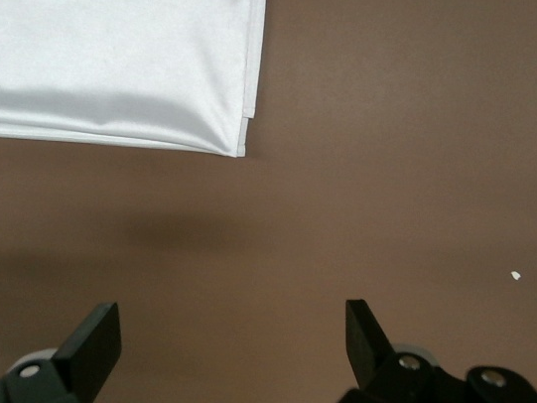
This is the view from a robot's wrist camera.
Q: Would you say the shiny white cloth at (x=96, y=35) is less than 20 centimetres from the gripper's fingertips? True or false?
A: false
